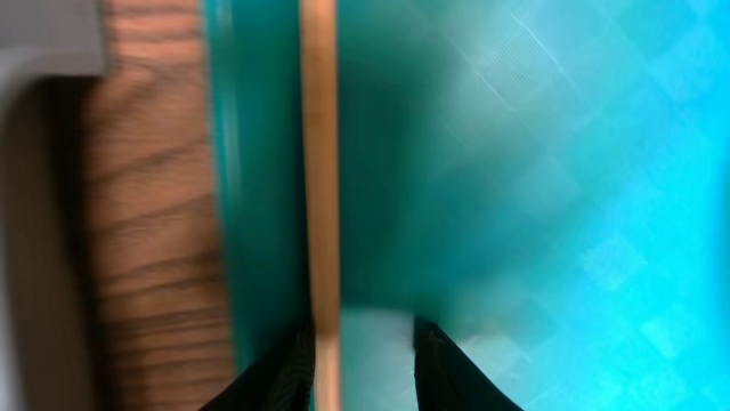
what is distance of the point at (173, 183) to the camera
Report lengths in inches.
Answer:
Roughly 3.8 in.
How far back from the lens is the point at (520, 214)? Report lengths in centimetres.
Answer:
The depth is 9.0 cm.
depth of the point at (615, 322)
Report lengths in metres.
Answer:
The camera is 0.095 m from the point at (615, 322).
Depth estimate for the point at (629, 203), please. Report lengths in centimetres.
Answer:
Approximately 8.8 cm.
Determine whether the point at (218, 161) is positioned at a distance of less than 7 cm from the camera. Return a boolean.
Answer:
False
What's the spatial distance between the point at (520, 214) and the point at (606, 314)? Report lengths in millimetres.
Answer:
They're about 36 mm apart.
